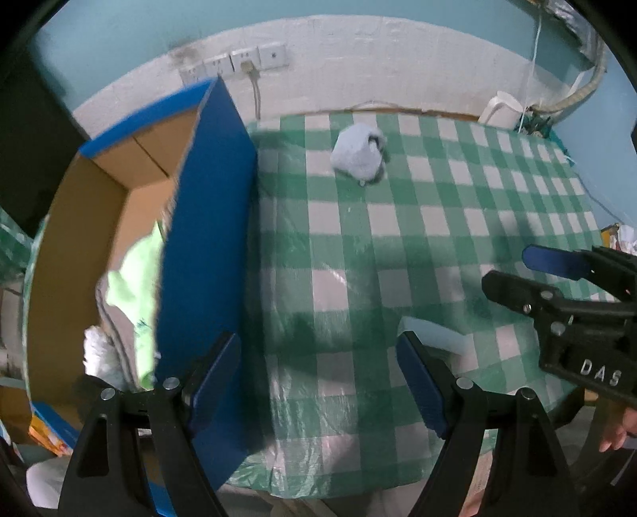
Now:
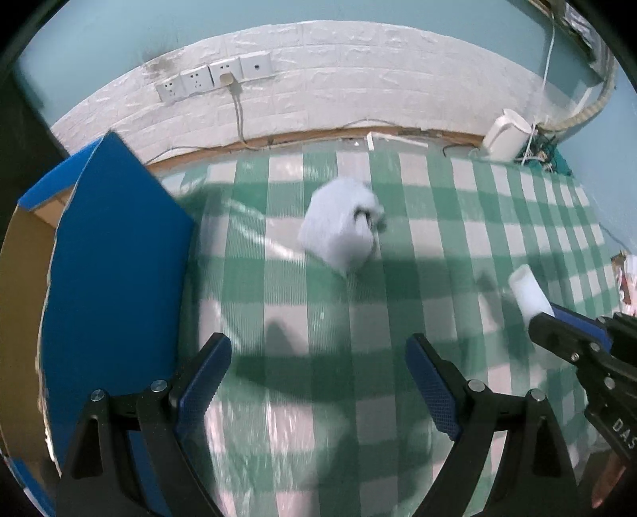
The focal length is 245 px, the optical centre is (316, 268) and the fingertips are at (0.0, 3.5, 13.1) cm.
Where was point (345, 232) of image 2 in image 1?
[363, 150]
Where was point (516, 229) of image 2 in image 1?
[494, 170]
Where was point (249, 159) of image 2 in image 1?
[289, 116]
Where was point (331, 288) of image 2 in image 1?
[354, 192]
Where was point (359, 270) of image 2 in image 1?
[373, 179]
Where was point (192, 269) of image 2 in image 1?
[256, 180]
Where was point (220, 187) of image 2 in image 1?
[270, 133]
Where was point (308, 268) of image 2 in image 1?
[337, 181]
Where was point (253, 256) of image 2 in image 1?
[298, 173]
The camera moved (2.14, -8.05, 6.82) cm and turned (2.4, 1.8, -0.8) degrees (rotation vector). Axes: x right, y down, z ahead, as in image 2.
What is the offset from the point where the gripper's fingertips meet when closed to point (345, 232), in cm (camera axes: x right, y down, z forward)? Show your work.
Match in image 1: (363, 150)
Lens distortion: too large to triangulate
Depth by eye ≈ 14.8 cm
Right of the camera = (x - centre x) · depth / focal length = (345 - 316) · 14.8 / 245 = 1.8 cm
Down from the camera = (y - centre y) · depth / focal length = (232 - 268) · 14.8 / 245 = -2.2 cm
From the fingertips = (right, down, depth) - fingertips = (1.8, -2.2, 14.8) - (0.0, 3.5, 13.1) = (1.8, -5.7, 1.7) cm
Is that point where the fingertips would close? no
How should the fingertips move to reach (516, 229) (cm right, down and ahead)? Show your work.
Match in image 1: (494, 170)
Lens distortion: too large to triangulate
Depth by eye ≈ 20.2 cm
Right of the camera ≈ 22.1 cm
Down from the camera ≈ -4.3 cm
From the fingertips = (right, down, depth) - fingertips = (22.1, -4.3, 20.2) - (0.0, 3.5, 13.1) = (22.1, -7.8, 7.1) cm
Is that point where the fingertips would close? no
